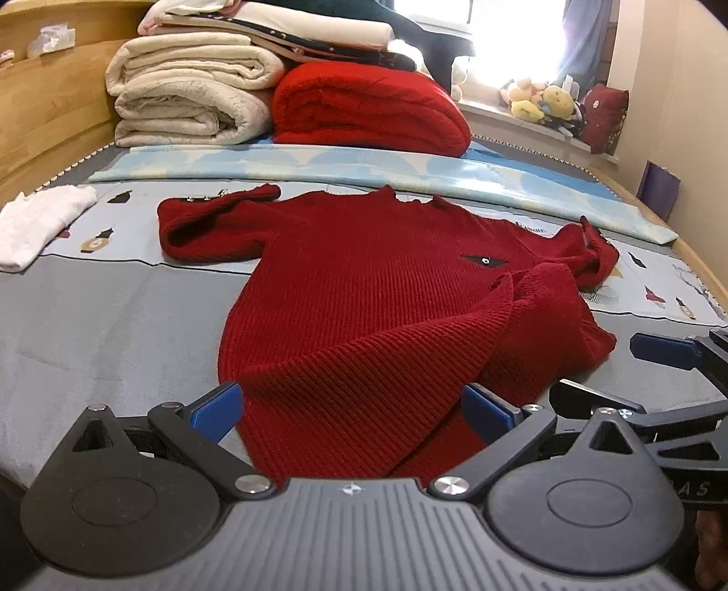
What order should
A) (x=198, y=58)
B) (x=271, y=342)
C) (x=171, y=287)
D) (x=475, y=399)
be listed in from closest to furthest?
(x=475, y=399) < (x=271, y=342) < (x=171, y=287) < (x=198, y=58)

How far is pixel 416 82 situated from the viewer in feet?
2.676

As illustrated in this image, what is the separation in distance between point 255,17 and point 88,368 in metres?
1.052

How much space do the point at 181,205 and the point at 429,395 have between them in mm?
495

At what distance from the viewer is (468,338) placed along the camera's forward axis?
0.259 m

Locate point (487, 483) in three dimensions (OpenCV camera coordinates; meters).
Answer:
(0.028, 0.038, 0.061)

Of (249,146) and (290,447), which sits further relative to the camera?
(249,146)

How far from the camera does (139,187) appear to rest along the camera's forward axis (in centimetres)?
63.7

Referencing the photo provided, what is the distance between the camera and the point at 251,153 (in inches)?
32.62

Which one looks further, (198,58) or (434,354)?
(198,58)

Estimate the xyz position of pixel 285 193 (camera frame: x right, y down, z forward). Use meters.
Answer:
(-0.139, -0.219, 0.649)

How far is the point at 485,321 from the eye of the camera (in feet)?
0.877

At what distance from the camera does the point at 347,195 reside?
0.609 meters

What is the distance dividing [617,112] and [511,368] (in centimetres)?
168.1

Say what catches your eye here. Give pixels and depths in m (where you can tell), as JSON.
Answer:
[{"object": "dark red sweater", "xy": [378, 296], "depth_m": 0.409}, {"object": "small white garment", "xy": [39, 221]}, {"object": "folded red blanket", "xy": [369, 109], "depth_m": 0.833}, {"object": "bed", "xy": [91, 328], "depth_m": 0.331}, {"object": "pale blue folded sheet", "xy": [364, 175], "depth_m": 0.740}]

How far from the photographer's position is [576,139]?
1.256m

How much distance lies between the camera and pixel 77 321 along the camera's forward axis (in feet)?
1.099

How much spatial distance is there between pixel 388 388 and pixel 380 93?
0.828 m
